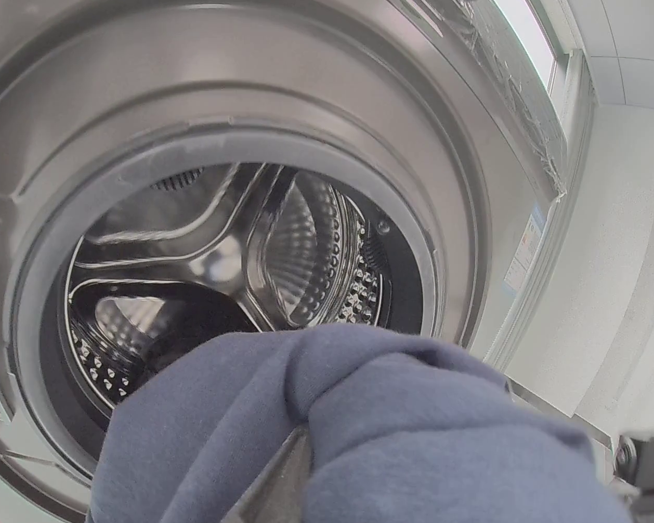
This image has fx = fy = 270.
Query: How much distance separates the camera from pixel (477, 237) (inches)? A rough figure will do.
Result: About 9 inches.
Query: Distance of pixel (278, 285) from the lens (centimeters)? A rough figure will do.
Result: About 48 centimeters.
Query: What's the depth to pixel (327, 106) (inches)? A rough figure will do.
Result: About 5 inches.
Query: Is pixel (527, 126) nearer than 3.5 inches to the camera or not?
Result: Nope.
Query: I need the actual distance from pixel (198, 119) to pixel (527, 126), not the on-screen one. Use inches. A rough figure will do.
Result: About 11 inches.
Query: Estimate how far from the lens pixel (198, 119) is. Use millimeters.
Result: About 109 millimeters.
